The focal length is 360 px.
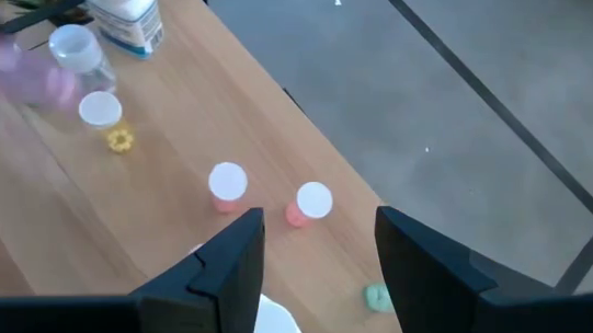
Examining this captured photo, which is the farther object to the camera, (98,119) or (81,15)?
(81,15)

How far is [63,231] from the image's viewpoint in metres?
0.398

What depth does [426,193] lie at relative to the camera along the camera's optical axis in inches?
58.92

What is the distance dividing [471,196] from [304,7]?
1.151m

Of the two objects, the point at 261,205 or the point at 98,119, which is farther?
the point at 261,205

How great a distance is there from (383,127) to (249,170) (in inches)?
51.70

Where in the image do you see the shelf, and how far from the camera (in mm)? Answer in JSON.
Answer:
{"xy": [186, 116], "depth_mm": 321}

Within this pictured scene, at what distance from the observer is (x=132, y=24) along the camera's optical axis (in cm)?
28.2

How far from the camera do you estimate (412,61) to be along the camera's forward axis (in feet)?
5.594

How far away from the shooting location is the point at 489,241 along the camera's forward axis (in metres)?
1.493

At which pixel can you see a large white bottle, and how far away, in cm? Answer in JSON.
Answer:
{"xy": [123, 7], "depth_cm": 27.0}

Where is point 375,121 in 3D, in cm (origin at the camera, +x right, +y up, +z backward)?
(34.4, 19.9, -155.1)

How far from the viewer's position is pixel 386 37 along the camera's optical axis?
1.719m

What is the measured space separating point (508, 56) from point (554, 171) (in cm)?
63.8

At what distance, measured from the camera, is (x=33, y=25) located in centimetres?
31.4

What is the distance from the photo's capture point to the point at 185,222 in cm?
29.0

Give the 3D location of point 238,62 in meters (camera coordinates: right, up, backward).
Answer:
(-0.058, 0.103, -0.351)

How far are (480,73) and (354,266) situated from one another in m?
1.798

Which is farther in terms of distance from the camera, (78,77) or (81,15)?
(81,15)
